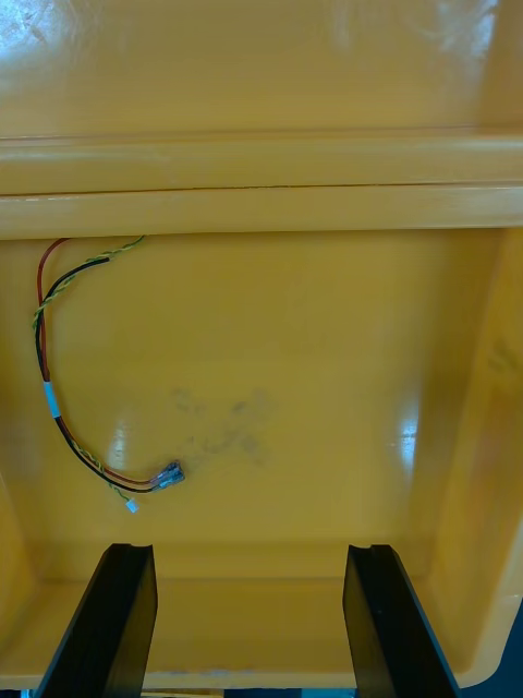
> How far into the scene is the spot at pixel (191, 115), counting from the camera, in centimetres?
19.6 cm
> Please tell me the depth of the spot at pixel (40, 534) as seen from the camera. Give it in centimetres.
30.7 cm
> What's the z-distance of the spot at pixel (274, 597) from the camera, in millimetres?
316 mm
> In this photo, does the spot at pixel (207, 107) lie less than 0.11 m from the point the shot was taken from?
No
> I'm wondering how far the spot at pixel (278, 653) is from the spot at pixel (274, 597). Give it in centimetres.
3.9 cm
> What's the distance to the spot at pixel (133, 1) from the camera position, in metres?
0.178 m
